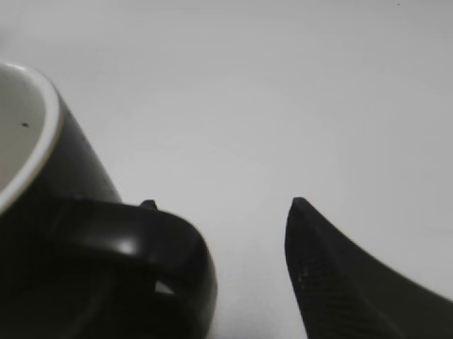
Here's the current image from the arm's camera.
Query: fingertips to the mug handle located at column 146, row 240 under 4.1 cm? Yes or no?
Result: no
